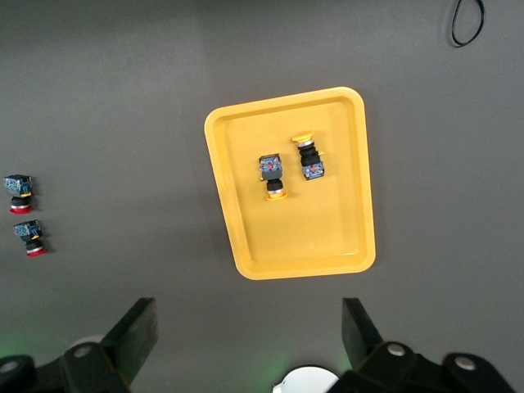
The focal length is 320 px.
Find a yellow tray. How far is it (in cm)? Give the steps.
Location: (315, 232)
Opposite edges: (282, 97), (297, 275)
Size in the image = sqrt((297 - 282)^2 + (275 - 97)^2) = 179 px
Physical size: about 33.4 cm
Distance = focal length * physical size / size in the image = 320 * 33.4 / 179 = 59.7 cm
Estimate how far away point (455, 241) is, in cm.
57.5
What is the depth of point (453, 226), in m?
0.567
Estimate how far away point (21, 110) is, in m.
0.615
